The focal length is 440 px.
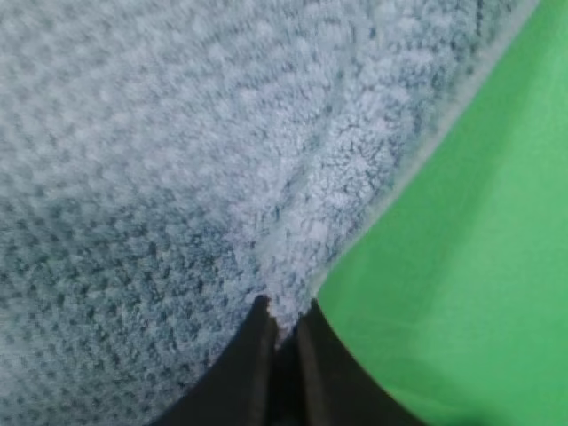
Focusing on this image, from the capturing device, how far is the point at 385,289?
0.431 feet

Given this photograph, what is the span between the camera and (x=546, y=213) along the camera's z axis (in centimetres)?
12.2

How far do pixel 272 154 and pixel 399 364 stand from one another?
74mm

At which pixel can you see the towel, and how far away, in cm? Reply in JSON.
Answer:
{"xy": [178, 160], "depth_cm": 13.3}

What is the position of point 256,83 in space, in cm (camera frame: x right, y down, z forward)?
(-0.8, -3.4, 12.7)

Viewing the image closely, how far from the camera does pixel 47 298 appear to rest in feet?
0.48

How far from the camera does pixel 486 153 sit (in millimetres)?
122

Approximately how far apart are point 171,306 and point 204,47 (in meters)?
0.08

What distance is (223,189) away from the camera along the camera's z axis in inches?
5.30

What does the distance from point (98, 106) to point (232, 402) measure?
0.328 ft

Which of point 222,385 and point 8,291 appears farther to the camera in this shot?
point 8,291

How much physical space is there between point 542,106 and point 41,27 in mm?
145

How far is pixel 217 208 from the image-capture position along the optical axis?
0.14 m

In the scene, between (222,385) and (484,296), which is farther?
(484,296)

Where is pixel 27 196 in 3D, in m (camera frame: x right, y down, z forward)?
(-0.082, -0.002, 0.141)

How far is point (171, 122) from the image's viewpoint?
0.430 feet

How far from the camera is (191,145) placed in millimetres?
132
